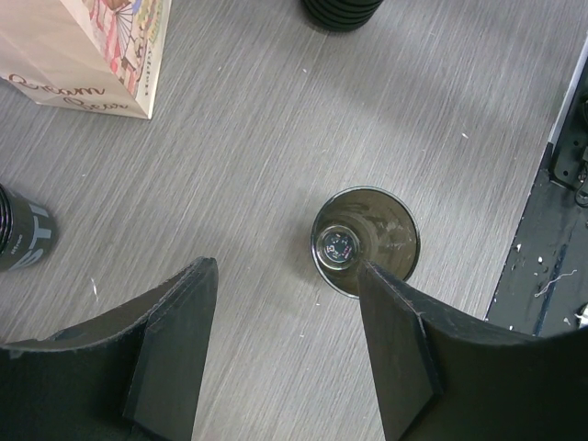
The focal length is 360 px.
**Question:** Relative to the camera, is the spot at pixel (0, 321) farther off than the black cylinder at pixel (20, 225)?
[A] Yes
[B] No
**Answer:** [A] Yes

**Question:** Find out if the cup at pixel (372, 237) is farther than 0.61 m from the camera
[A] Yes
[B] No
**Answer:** [B] No

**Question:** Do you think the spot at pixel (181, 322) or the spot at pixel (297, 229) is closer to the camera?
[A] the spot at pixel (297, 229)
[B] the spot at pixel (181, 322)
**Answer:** [B] the spot at pixel (181, 322)

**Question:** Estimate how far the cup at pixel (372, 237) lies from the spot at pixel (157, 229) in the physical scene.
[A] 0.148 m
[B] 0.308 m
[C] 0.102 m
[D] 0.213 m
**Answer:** [D] 0.213 m

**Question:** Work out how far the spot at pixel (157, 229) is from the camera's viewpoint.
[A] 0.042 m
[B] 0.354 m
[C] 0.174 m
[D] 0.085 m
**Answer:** [B] 0.354 m

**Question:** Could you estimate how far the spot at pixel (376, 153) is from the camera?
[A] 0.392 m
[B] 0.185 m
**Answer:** [A] 0.392 m

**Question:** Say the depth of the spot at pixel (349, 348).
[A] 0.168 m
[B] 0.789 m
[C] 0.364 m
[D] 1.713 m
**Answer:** [C] 0.364 m

